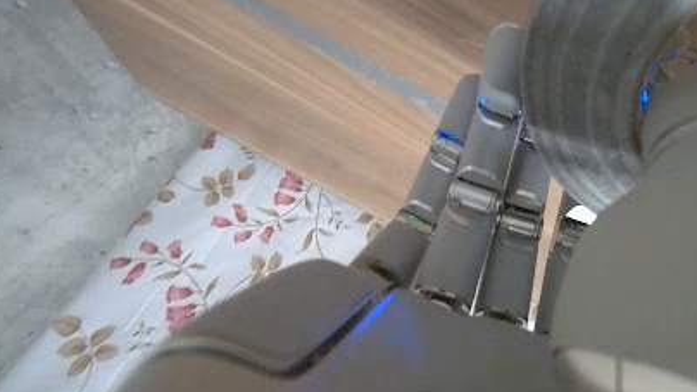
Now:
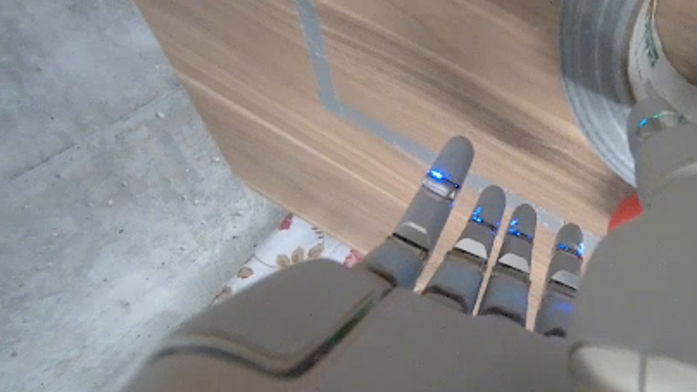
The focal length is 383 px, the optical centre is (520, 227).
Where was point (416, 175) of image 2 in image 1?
[343, 83]
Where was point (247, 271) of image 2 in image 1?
[169, 195]
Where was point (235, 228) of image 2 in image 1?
[150, 148]
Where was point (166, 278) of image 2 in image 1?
[72, 203]
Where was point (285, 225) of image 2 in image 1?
[208, 144]
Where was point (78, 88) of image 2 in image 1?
out of view
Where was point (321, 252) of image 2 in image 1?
[252, 175]
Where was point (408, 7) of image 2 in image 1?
out of view
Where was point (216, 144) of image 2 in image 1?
[107, 45]
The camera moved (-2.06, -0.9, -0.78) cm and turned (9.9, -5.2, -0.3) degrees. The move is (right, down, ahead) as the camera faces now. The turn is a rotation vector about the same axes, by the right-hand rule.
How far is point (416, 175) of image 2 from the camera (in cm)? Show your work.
Match in image 1: (343, 83)
Lens distortion: small, but non-square pixels can throw off triangulation
Estimated depth ≈ 34.3 cm
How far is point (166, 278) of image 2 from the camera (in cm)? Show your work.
Match in image 1: (72, 203)
Lens distortion: small
Without the rotation = (72, 203) rotated by (-9.9, 5.2, 0.3) degrees = (145, 267)
Parallax in x = 145 - 166 = -21 px
Pixels from centre = 145 - 520 = -375 px
Depth = (focal length × move right - pixels from centre × move ahead) / parallax = (383 × (-2.06) - (-375) × (-0.78)) / (-21) = (-788.98 - 292.5) / (-21) = -1081.48 / (-21) = 51.5 cm
